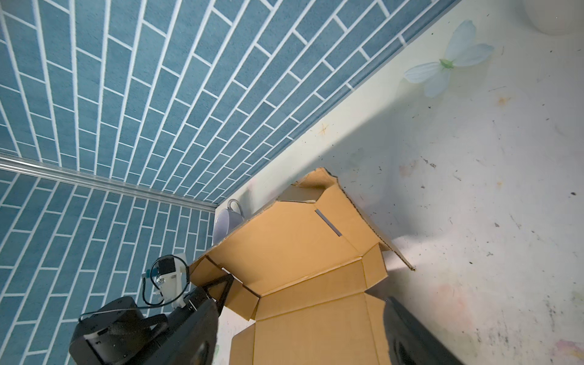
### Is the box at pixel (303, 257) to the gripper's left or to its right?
Right.

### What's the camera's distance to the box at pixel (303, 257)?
32.5 cm.

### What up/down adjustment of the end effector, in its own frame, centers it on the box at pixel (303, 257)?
Down: 14.9 cm.

